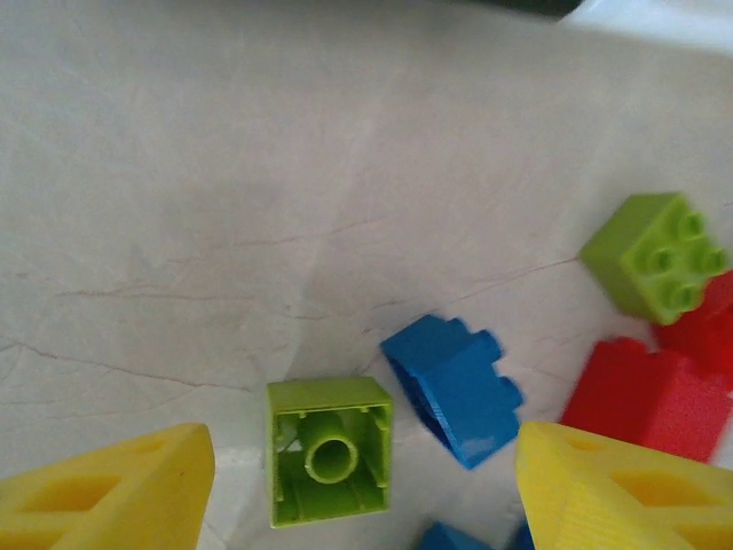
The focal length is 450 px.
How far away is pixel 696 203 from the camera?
0.550 ft

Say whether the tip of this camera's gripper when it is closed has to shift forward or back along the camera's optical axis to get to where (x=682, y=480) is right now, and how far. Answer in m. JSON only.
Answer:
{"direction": "back", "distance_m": 0.026}

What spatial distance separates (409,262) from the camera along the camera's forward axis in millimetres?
138

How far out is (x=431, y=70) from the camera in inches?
5.23

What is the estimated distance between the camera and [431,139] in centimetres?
13.5

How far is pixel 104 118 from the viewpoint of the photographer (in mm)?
111

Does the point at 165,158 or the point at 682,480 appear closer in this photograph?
the point at 682,480

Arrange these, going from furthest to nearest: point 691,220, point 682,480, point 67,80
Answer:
point 691,220
point 67,80
point 682,480

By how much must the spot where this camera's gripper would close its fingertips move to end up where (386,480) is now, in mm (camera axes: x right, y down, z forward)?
(6, 19, 26)

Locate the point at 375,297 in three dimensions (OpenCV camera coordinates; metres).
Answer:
(0.005, 0.006, 0.137)

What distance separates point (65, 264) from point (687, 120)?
0.21 metres

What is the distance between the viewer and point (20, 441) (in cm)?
11.4

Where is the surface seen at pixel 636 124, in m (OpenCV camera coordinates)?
(0.097, -0.053, 0.156)

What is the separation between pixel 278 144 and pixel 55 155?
0.06 metres

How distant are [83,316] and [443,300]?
0.10 metres

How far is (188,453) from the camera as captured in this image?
8.1 centimetres

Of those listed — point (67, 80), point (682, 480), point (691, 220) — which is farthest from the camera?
point (691, 220)

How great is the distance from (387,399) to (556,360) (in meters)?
0.07

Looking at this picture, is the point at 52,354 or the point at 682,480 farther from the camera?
the point at 52,354

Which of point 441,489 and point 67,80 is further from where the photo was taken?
point 441,489

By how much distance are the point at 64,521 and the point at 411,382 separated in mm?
93

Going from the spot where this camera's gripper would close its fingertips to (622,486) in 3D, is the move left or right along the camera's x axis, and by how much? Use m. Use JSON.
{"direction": "right", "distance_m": 0.039}

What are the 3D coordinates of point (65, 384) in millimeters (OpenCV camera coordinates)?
(-77, 28, 116)

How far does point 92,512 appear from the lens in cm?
5.9

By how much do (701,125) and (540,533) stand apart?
0.16 metres

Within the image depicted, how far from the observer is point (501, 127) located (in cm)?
14.1

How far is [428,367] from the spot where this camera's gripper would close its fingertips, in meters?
0.03
